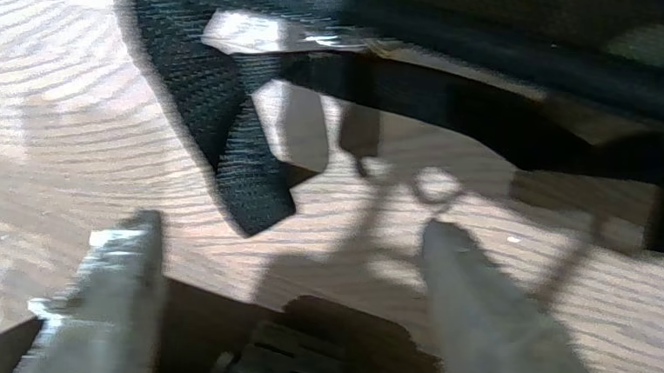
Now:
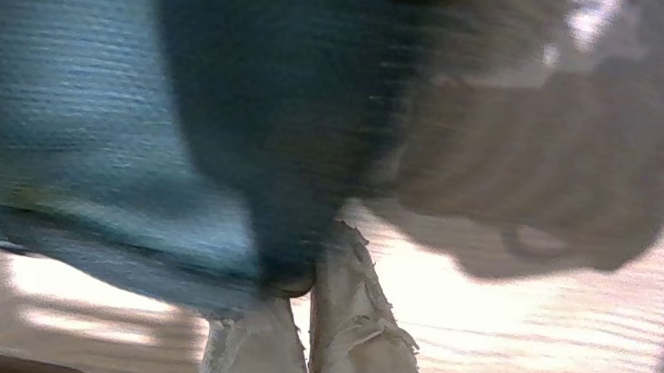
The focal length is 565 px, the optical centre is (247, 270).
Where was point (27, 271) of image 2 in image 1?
[399, 222]
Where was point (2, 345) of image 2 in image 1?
[334, 291]
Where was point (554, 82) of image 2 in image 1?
out of view
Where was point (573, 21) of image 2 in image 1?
out of view
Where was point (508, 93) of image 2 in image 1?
out of view
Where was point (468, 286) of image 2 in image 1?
out of view
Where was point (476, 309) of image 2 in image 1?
out of view
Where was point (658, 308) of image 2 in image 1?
out of view
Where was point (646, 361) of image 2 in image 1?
out of view
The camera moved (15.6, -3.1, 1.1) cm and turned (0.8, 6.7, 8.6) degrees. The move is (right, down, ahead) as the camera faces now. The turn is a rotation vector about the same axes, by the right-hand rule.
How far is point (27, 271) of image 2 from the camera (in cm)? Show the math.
Same point in image 1: (399, 222)
Lens distortion: small
Corrected for the turn = (399, 222) rotated by (-0.8, -6.7, -8.6) degrees = (322, 214)
Disparity in x = 322 − 27 = 295 px
Pixels from centre = 322 − 247 = 75 px
Depth = (focal length × move right − pixels from centre × move ahead) ÷ disparity = (565 × 15.6 − 75 × 1.1) ÷ 295 = (8814 − 82.5) ÷ 295 = 8731.5 ÷ 295 = 29.6 cm
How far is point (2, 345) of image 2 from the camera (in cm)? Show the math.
Same point in image 1: (334, 291)
Lens distortion: small
Corrected for the turn = (334, 291) rotated by (-0.8, -6.7, -8.6) degrees = (270, 290)
Disparity in x = 270 − 2 = 268 px
Pixels from centre = 270 − 247 = 23 px
Depth = (focal length × move right − pixels from centre × move ahead) ÷ disparity = (565 × 15.6 − 23 × 1.1) ÷ 268 = (8814 − 25.3) ÷ 268 = 8788.7 ÷ 268 = 32.8 cm
